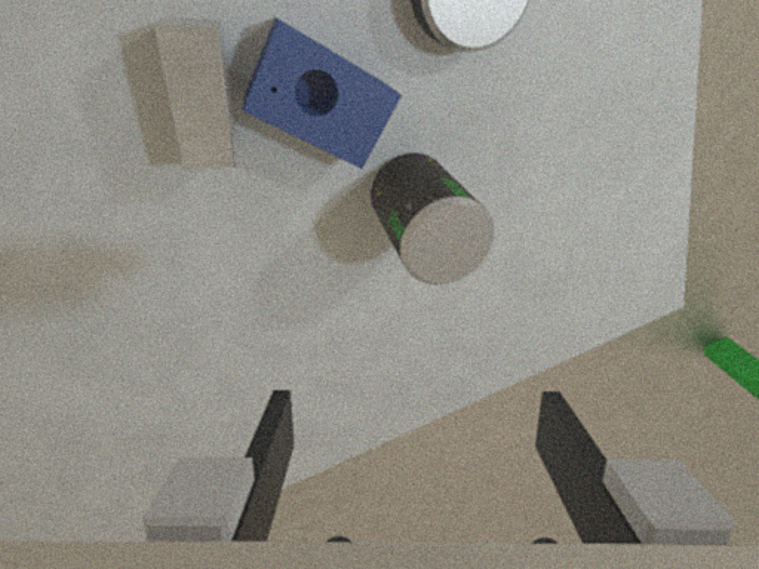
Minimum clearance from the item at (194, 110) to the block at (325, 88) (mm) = 8 mm
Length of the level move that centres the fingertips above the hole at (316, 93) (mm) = 43 mm
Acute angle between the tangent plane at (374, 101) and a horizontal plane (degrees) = 0 degrees
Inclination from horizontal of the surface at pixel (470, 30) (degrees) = 0 degrees
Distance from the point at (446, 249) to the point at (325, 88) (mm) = 156 mm
